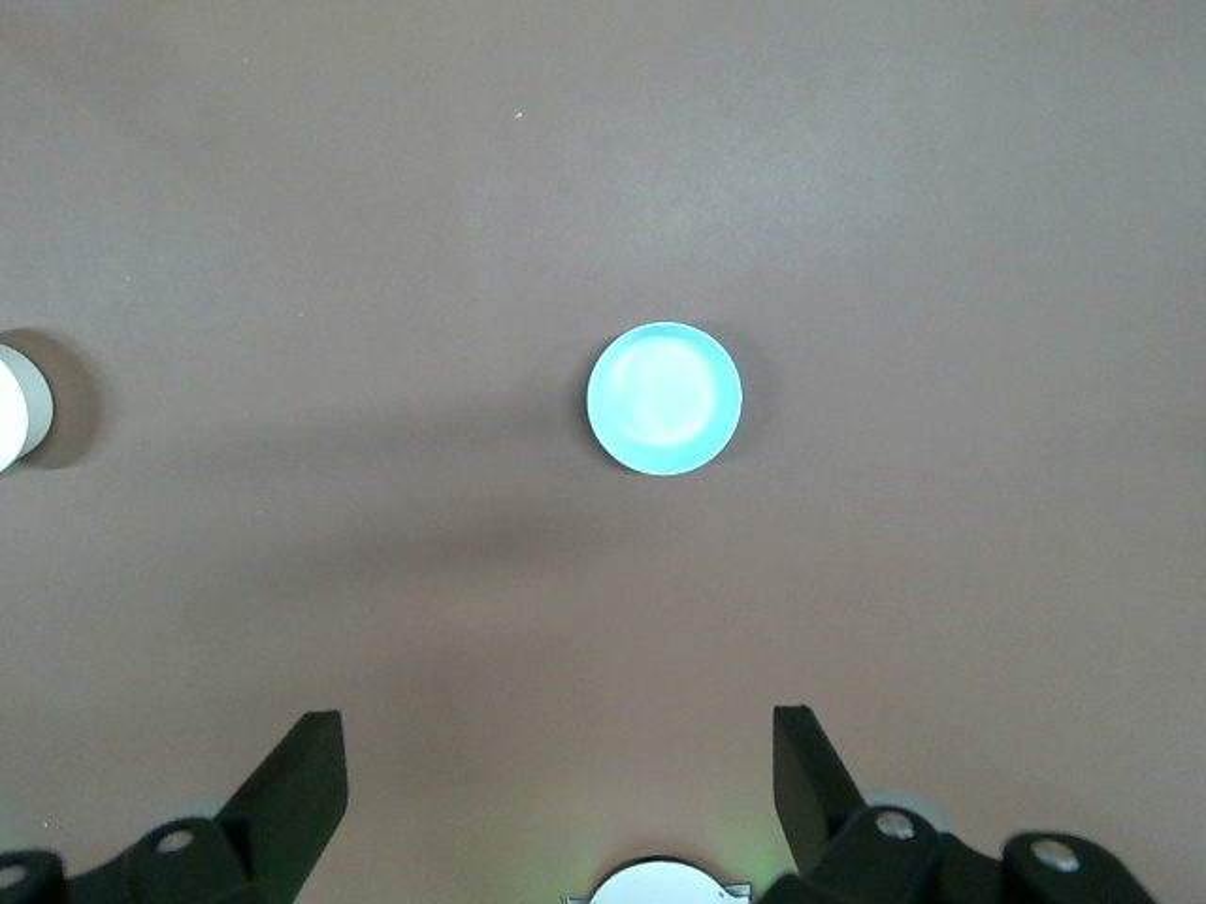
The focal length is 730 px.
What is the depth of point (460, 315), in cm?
59.4
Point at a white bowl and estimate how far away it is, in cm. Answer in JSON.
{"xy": [16, 405], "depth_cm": 56.1}
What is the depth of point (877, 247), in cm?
57.7
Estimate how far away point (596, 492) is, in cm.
62.8
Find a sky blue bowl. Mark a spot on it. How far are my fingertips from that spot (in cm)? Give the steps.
Where the fingertips would meet: pixel (559, 720), depth ~ 16.4 cm
Sky blue bowl: pixel (664, 400), depth ~ 60.0 cm
Ahead = object depth - fingertip depth = 60.0 - 16.4 = 43.6 cm
Right of the fingertips ~ 5.7 cm
Down from the fingertips ~ -10.5 cm
Total distance = sqrt(ahead**2 + right**2 + down**2) = sqrt(43.6**2 + 5.7**2 + (-10.5)**2) = 45.2 cm
